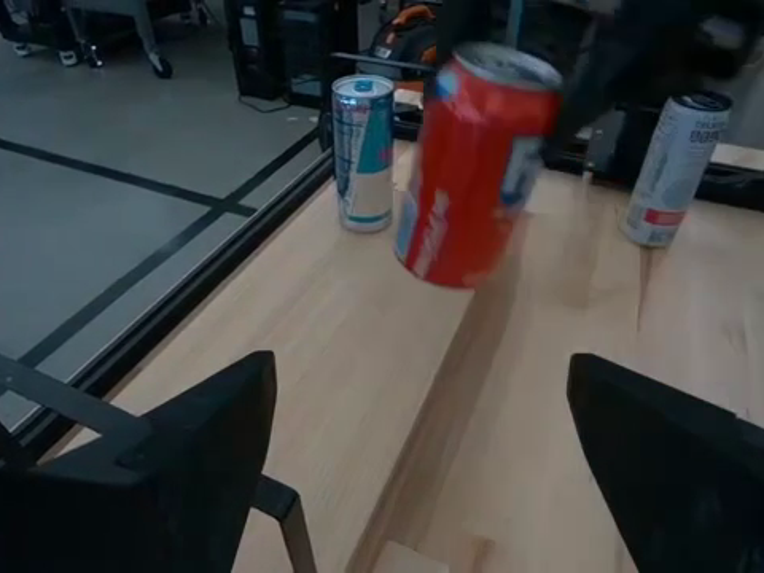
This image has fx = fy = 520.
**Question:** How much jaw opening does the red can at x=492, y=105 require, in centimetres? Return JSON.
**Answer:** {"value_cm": 5.8}

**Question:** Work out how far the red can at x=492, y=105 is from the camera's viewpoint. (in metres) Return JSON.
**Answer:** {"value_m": 0.231}

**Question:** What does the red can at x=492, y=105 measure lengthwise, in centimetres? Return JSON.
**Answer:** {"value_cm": 12.7}

